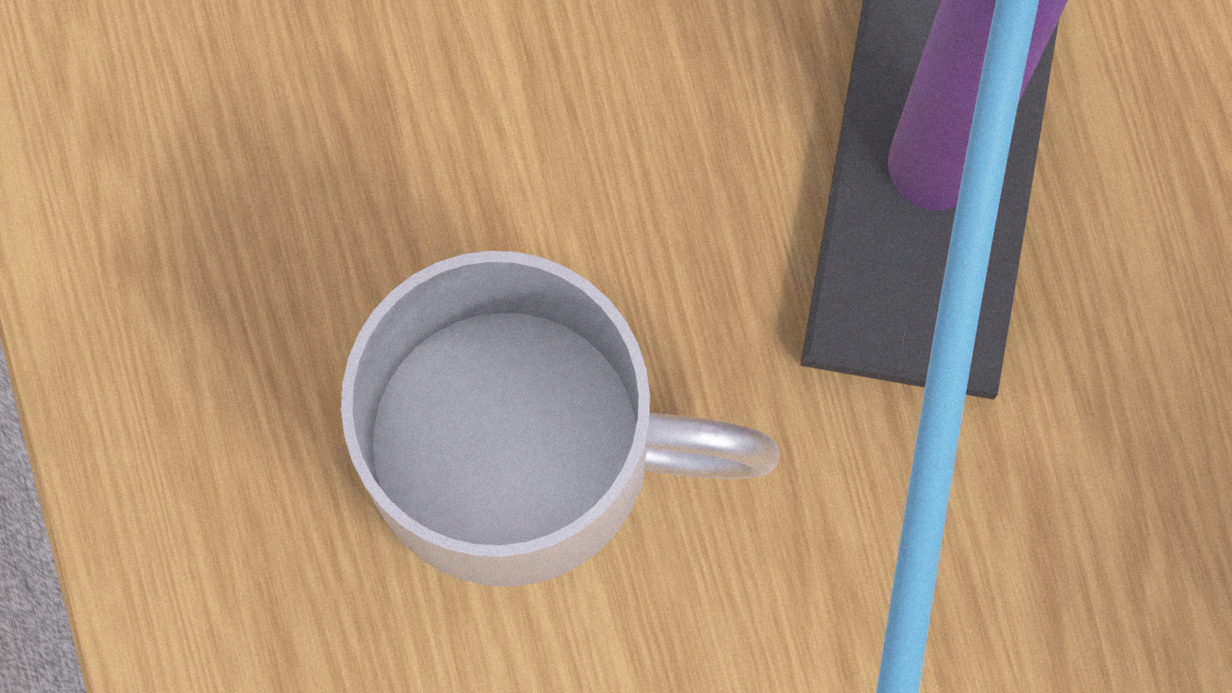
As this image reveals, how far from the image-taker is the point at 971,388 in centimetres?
108.9

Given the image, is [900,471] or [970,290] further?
[900,471]

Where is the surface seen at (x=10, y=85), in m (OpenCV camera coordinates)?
(-0.178, -0.077, 1.116)

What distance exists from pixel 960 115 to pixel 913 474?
14.5 centimetres

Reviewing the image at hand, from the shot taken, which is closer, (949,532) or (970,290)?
(970,290)

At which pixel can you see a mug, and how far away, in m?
(515, 419), 1.097 m

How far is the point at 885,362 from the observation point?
108.8 centimetres

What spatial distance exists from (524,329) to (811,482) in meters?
0.094

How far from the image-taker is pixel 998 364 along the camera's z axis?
1.089 meters

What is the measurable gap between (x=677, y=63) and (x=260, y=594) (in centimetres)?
19.7

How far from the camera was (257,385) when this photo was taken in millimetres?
1102

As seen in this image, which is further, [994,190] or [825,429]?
[825,429]

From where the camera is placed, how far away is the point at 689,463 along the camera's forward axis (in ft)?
3.519

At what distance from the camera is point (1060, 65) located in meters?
1.117

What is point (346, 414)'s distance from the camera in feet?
3.317

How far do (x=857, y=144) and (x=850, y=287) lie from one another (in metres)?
0.042

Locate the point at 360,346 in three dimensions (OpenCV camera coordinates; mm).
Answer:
(-68, 0, 1014)

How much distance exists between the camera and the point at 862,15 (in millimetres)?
1105
